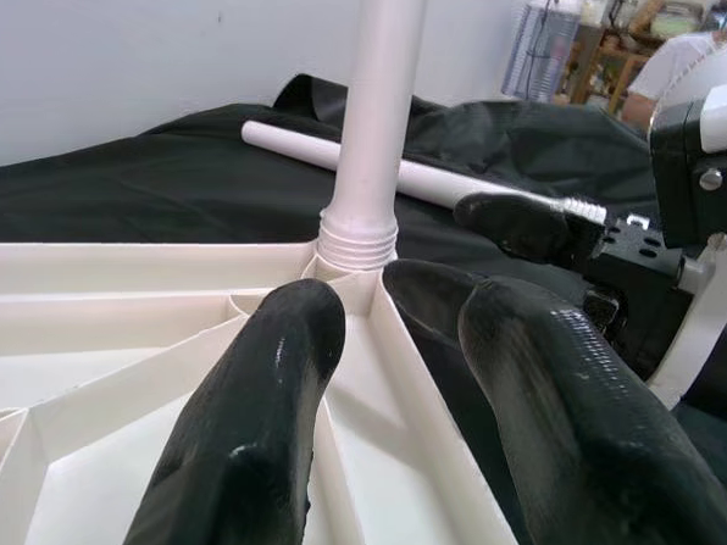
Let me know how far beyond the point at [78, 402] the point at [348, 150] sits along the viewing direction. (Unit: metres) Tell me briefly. The point at [348, 150] sits 0.095 m further back.
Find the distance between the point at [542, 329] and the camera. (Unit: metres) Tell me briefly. 0.071 m from the camera.
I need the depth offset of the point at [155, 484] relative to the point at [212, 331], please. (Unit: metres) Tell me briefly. Around -0.174 m, I think.
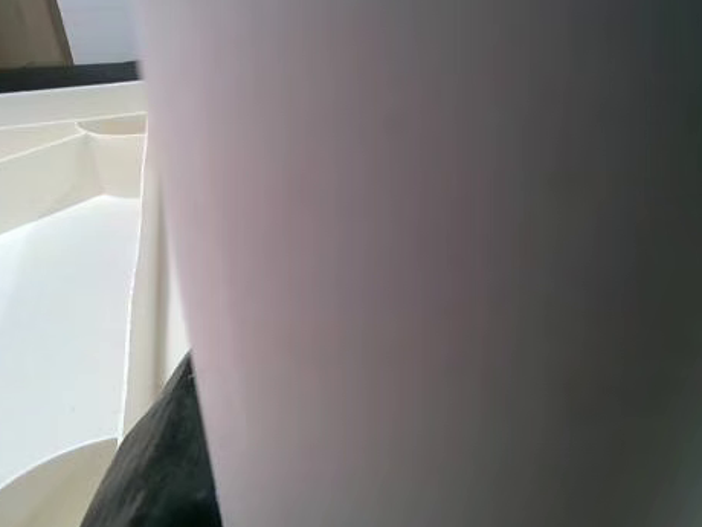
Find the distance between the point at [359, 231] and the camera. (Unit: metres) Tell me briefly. 0.055 m from the camera.
